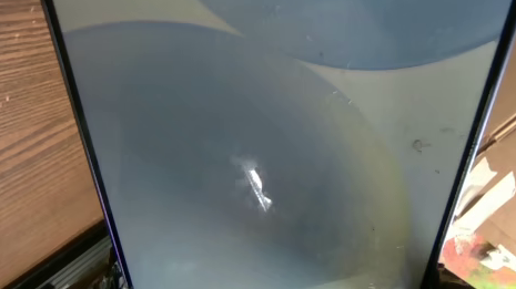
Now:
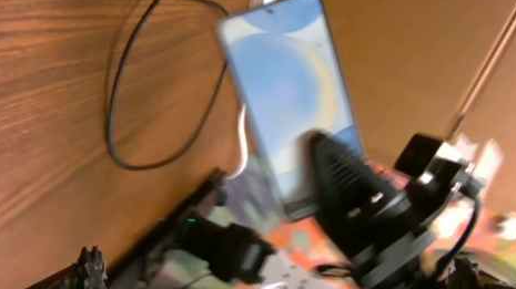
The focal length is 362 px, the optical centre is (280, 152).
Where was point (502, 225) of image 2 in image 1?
[487, 253]
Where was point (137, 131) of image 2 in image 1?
hidden
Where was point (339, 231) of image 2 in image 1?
moved
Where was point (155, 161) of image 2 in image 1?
hidden
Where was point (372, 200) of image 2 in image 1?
moved
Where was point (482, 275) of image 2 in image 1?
on the gripper
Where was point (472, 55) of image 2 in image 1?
out of view
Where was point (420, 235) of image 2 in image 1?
moved
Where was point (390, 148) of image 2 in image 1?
hidden
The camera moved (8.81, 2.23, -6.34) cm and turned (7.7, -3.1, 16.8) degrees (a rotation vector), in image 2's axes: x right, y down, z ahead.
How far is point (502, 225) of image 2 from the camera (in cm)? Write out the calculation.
Same point in image 1: (487, 253)
Lens distortion: small
Without the rotation = (487, 253) rotated by (-7.7, 3.1, -16.8) degrees = (552, 238)
Disparity in x = 552 − 502 = 50 px
Pixels from centre = 552 − 280 = 272 px
Depth = (focal length × move right − pixels from centre × move ahead) ÷ disparity = (362 × 8.81 − 272 × (-6.34)) ÷ 50 = (3189.22 − (-1724.48)) ÷ 50 = 4913.7 ÷ 50 = 98.3 cm
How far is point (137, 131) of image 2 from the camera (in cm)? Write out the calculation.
Same point in image 1: hidden, so can't triangulate
Estimated depth ≈ 41.0 cm
